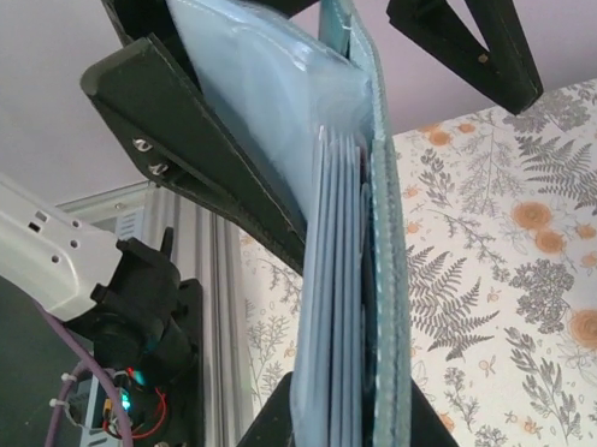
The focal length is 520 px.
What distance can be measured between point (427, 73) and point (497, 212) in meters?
0.227

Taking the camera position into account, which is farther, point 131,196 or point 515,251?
point 131,196

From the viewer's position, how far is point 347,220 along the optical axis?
78 millimetres

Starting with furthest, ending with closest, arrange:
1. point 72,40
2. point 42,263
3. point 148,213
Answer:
point 148,213 → point 72,40 → point 42,263

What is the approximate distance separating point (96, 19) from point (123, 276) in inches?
13.02

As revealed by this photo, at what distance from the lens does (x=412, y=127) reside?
728mm

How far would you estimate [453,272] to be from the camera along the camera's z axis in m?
0.521

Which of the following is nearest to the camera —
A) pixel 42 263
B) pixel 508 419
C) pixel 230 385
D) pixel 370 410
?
pixel 370 410

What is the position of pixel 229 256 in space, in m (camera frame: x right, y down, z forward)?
(-0.080, 0.039, 0.621)

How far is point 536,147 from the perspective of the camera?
2.005 feet

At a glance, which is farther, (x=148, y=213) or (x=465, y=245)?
(x=148, y=213)

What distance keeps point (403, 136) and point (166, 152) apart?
0.589 meters

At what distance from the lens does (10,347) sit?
0.606 m

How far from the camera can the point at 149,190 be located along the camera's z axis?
746 mm

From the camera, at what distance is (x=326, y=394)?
0.068m

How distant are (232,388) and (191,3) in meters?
0.424

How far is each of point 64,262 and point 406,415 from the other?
373mm

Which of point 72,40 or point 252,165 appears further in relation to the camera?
point 72,40

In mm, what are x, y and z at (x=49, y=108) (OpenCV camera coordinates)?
(-305, -142, 660)

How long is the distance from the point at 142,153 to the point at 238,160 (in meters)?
0.040

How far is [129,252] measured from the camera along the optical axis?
1.416ft

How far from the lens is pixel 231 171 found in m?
0.140

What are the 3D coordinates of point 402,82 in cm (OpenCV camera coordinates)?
(14.1, -19.0, 68.1)
